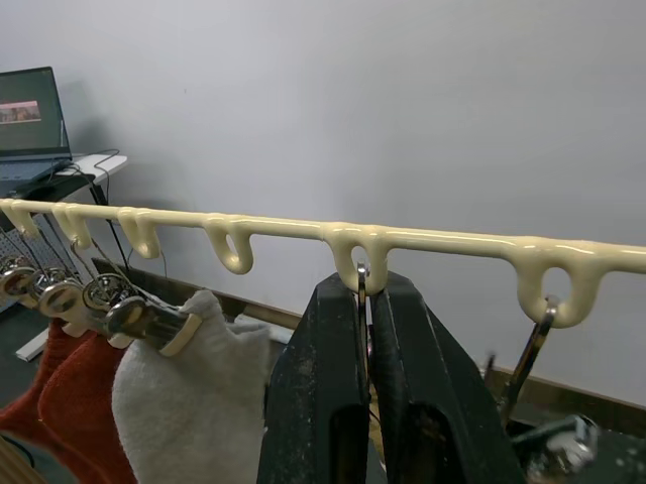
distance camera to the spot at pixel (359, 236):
0.089 m
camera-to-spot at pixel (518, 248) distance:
0.080 m
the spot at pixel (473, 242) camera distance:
0.084 m
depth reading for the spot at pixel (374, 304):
0.087 m
